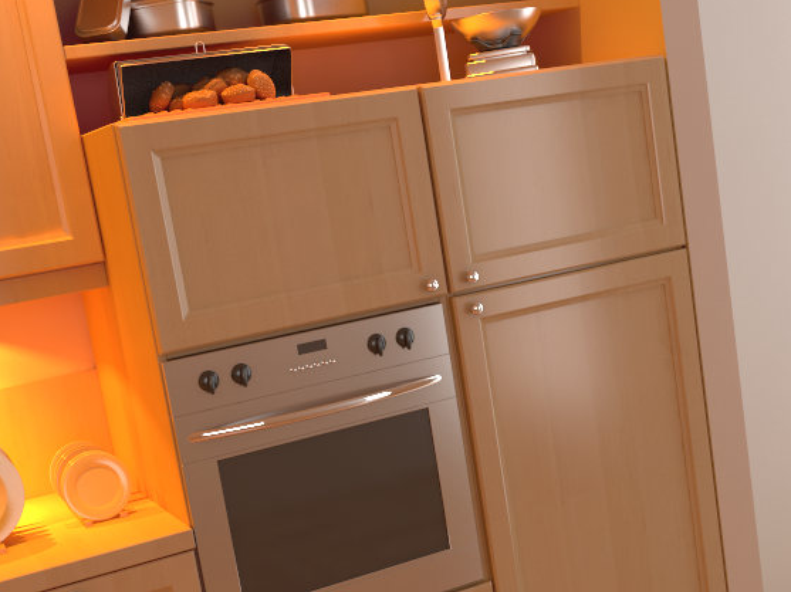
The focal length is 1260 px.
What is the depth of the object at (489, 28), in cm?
268.5
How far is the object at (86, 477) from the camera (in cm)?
249.8
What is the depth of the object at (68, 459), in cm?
257.2
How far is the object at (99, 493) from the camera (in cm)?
247.3
